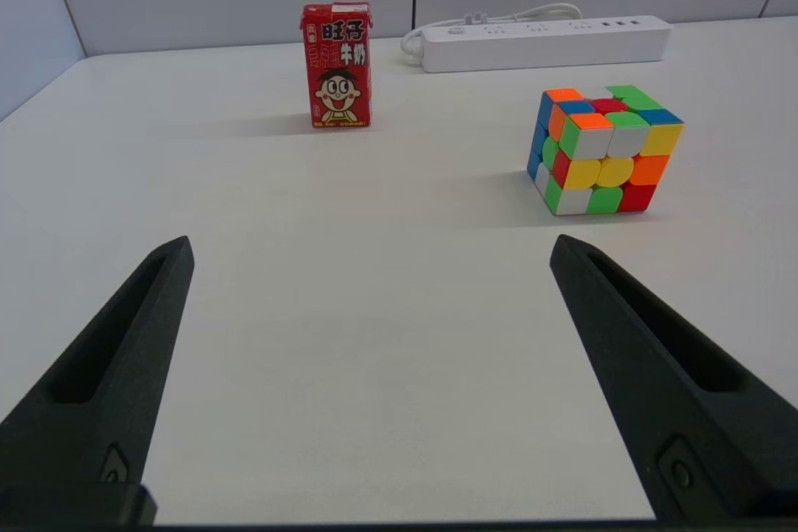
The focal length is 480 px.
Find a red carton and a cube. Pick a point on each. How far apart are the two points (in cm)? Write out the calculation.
Red carton: pixel (337, 23), depth ~ 34.1 cm
Cube: pixel (606, 134), depth ~ 24.9 cm
Offset across the image ~ 17.8 cm
Depth offset = 34.1 - 24.9 = 9.2 cm
Distance = sqrt(offset across the image**2 + depth offset**2) = sqrt(17.8**2 + 9.2**2) = 20.0 cm
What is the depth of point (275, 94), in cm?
45.8
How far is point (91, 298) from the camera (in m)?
0.255
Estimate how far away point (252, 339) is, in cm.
22.7
